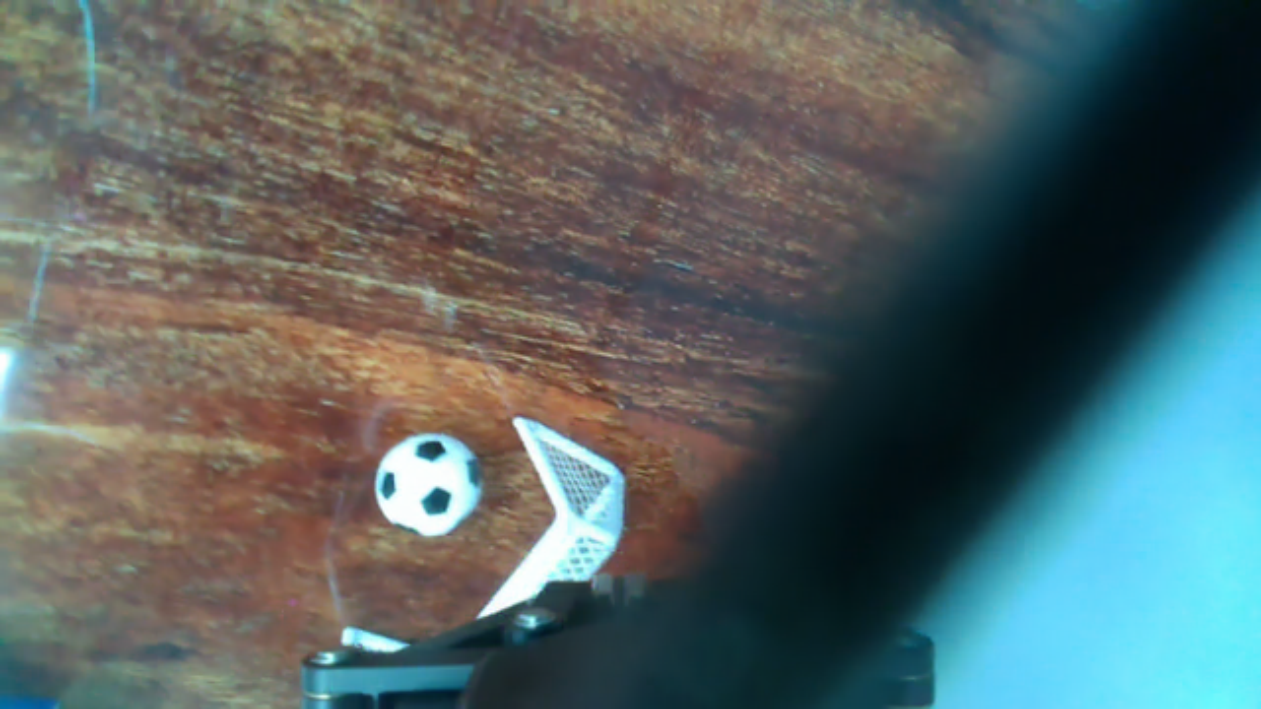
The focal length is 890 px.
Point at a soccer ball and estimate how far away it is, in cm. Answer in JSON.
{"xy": [430, 471], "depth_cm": 30.3}
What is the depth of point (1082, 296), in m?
0.435
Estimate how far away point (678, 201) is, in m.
0.326
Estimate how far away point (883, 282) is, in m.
0.382
